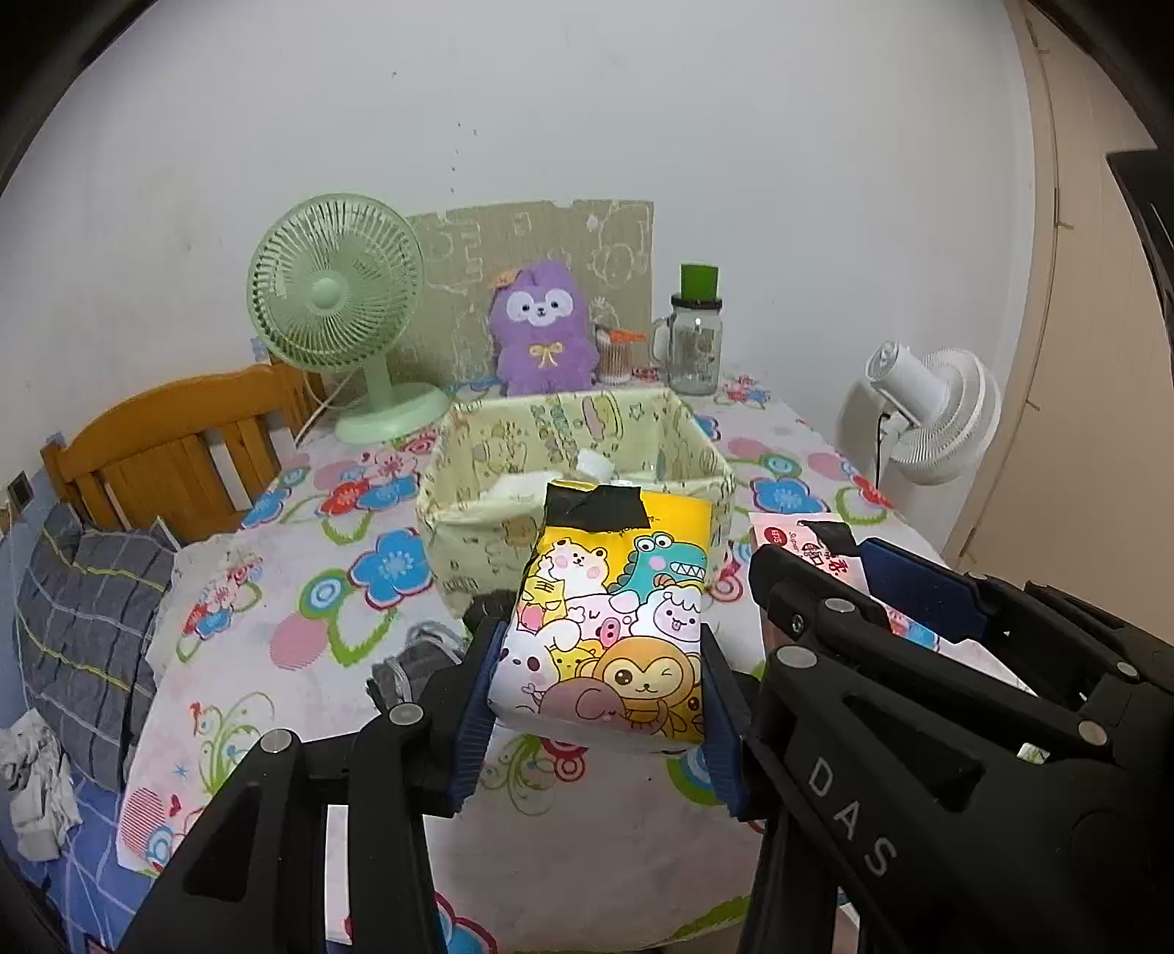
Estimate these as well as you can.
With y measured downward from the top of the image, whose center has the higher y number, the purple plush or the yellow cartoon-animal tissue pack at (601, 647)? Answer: the yellow cartoon-animal tissue pack
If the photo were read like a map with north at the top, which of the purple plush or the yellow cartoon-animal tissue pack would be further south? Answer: the yellow cartoon-animal tissue pack
